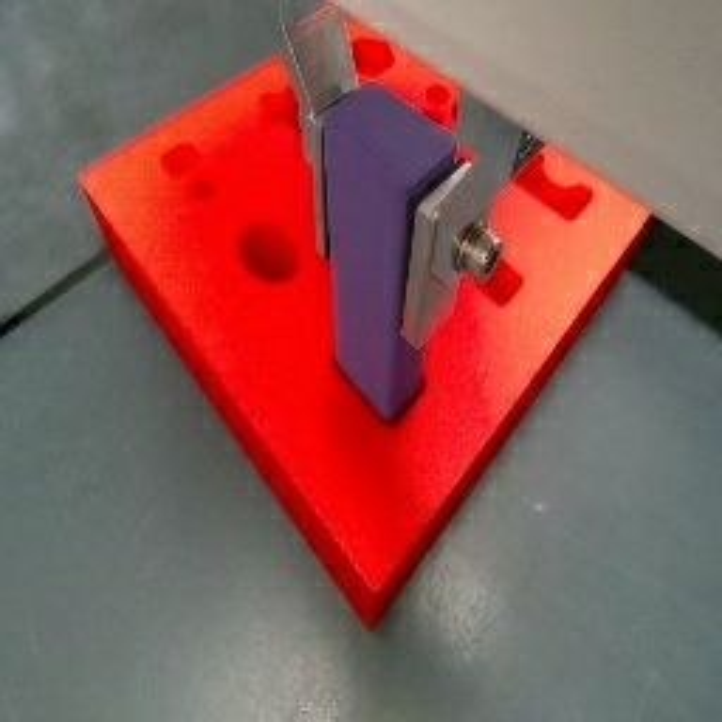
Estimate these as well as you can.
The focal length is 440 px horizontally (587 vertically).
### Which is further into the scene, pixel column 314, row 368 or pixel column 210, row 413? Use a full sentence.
Of pixel column 314, row 368 and pixel column 210, row 413, the one farther from the camera is pixel column 210, row 413.

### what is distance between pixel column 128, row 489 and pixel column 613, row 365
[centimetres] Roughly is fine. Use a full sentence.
The straight-line distance between pixel column 128, row 489 and pixel column 613, row 365 is 26 centimetres.

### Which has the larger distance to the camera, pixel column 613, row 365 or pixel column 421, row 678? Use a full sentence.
Between pixel column 613, row 365 and pixel column 421, row 678, the one lying at greater depth is pixel column 613, row 365.

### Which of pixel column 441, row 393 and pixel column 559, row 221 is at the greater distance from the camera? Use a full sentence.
Given pixel column 441, row 393 and pixel column 559, row 221, the farther one from the lens is pixel column 559, row 221.

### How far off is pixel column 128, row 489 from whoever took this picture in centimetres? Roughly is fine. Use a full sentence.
The distance from the camera to pixel column 128, row 489 is 21 centimetres.

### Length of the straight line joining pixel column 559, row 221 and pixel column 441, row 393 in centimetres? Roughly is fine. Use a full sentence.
Pixel column 559, row 221 and pixel column 441, row 393 sit about 11 centimetres from each other.

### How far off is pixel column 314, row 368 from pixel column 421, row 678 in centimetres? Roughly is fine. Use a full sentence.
Measured in 3D, the distance from pixel column 421, row 678 to pixel column 314, row 368 is 11 centimetres.

